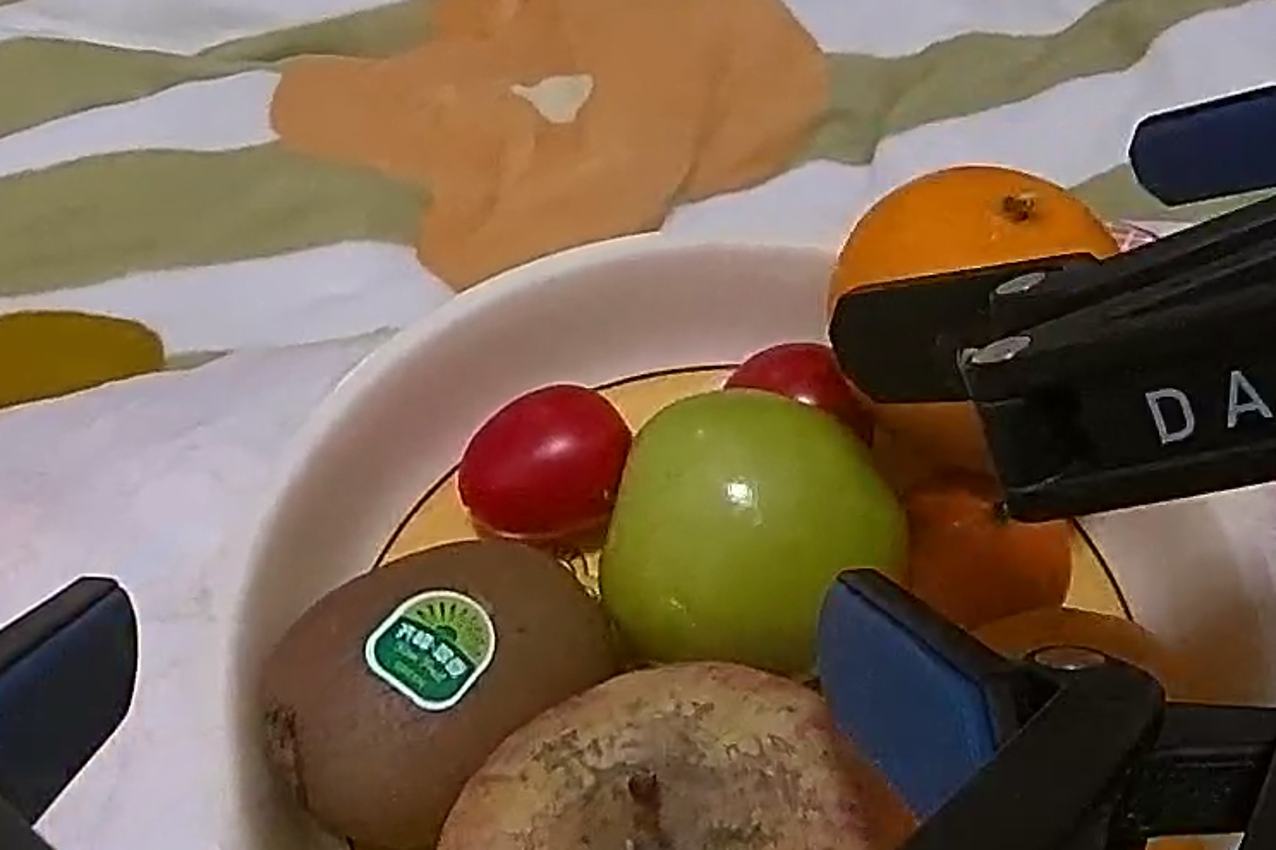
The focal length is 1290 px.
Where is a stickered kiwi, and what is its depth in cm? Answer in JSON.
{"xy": [430, 699], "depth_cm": 19.9}
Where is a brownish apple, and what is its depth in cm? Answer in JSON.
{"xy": [639, 830], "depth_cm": 16.2}
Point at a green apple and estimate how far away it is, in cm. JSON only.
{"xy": [741, 528], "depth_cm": 20.9}
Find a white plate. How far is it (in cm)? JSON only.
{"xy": [364, 416], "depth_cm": 25.5}
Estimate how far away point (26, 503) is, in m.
0.28
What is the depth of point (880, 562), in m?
0.21
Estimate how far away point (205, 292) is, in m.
0.57
